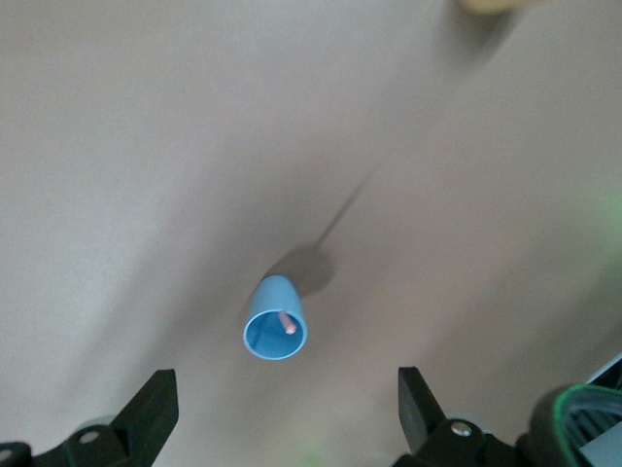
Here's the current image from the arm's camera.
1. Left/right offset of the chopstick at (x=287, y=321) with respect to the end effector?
Left by 0.021 metres.
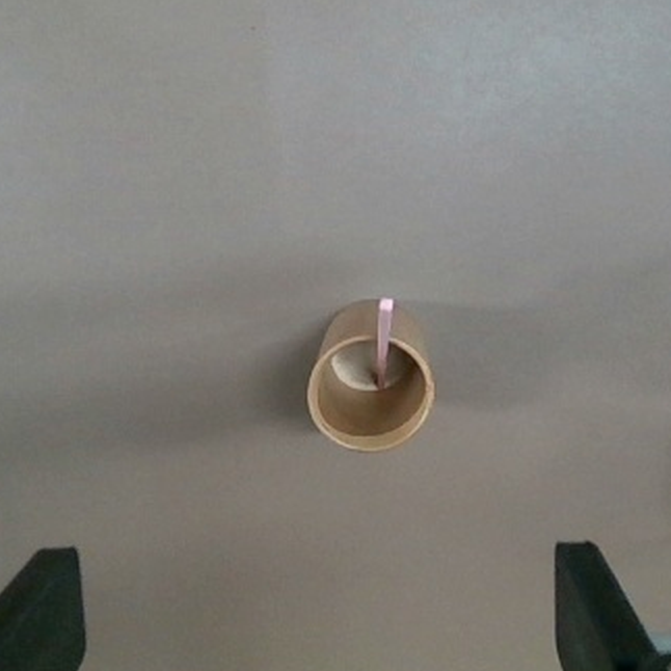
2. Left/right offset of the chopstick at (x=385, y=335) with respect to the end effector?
Right by 0.021 metres.
